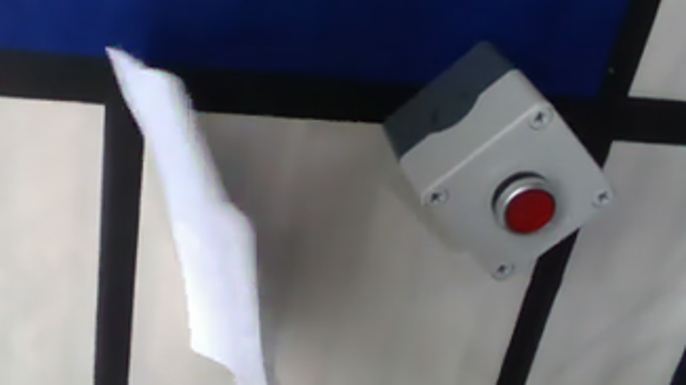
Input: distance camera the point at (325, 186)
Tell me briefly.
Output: Approximately 537 mm.
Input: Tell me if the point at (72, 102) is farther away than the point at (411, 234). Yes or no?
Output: No.
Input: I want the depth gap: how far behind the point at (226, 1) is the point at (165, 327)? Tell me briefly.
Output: by 91 mm
